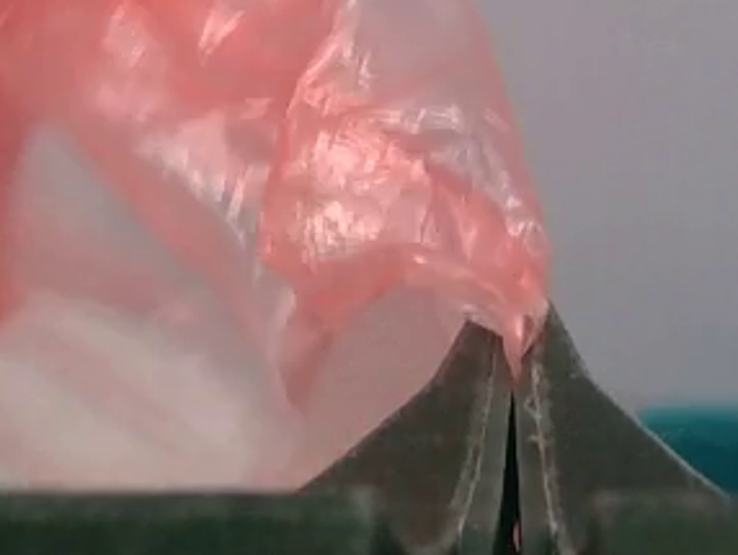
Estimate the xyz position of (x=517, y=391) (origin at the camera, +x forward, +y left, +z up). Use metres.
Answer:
(0.108, -0.016, -0.012)

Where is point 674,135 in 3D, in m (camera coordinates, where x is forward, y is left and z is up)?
(0.385, -0.120, 0.056)

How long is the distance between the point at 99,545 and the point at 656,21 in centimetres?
36.1

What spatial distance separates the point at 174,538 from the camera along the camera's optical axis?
35 mm

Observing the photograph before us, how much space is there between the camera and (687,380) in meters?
0.453

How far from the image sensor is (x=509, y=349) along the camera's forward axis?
0.398 feet

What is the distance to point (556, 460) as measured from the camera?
88mm

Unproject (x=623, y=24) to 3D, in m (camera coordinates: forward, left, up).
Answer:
(0.370, -0.096, 0.096)

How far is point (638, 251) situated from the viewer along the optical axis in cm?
42.6

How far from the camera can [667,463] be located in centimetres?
8.7

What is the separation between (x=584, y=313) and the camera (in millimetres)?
465

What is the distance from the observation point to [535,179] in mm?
434

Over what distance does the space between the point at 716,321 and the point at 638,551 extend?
1.367 feet

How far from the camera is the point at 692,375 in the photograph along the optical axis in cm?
45.0
